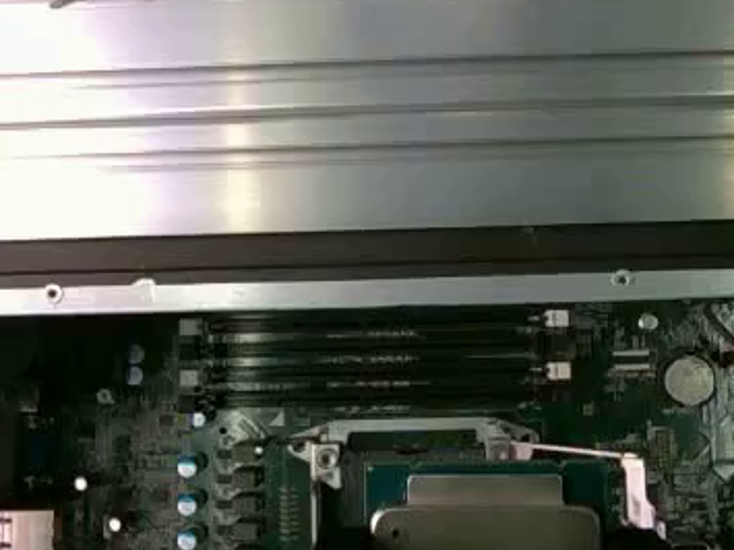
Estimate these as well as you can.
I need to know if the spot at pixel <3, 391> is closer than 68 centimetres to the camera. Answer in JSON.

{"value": true}

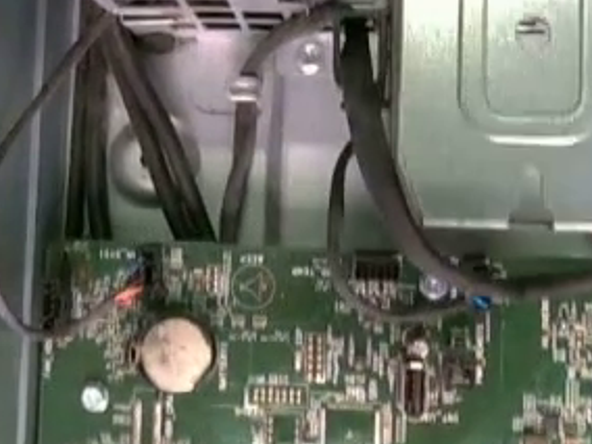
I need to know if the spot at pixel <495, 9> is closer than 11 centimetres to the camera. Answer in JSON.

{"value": false}

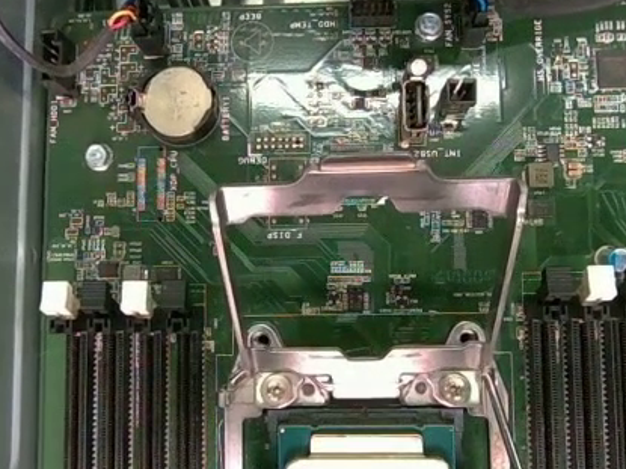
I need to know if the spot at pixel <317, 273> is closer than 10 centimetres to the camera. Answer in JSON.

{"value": false}

